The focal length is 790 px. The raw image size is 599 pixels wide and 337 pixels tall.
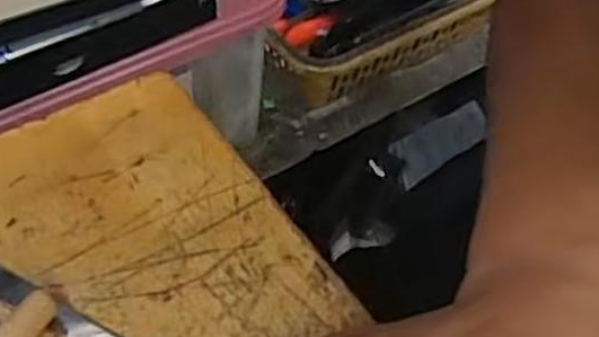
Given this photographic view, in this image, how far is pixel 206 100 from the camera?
48.2cm

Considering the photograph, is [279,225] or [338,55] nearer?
[279,225]

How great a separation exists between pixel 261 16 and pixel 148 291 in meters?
0.20

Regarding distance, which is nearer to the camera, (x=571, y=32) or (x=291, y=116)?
(x=571, y=32)

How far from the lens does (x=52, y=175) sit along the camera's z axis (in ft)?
1.05

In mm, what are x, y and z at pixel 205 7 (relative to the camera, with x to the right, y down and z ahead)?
(-50, -85, 412)

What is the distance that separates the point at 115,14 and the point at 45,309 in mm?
166

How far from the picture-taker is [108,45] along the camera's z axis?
1.248ft

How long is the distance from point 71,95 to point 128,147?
7.8 centimetres

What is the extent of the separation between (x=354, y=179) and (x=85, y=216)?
565 mm

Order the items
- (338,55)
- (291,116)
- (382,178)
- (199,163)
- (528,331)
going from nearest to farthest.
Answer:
(528,331) < (199,163) < (338,55) < (291,116) < (382,178)

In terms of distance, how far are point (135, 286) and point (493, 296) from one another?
0.13 metres

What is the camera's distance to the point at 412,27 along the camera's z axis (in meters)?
0.56

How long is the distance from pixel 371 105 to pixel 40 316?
15.27 inches

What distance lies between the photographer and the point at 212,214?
0.31 metres

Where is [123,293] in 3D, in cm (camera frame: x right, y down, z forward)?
(-6.4, 4.5, 29.0)

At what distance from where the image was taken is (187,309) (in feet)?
0.94

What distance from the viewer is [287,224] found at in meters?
0.31

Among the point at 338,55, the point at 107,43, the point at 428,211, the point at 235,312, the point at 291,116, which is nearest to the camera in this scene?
the point at 235,312

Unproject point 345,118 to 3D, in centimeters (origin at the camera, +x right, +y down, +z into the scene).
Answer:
(3.5, -3.8, 60.5)

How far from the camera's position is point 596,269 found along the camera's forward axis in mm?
239

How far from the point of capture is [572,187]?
0.870ft

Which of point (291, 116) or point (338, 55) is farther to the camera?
point (291, 116)
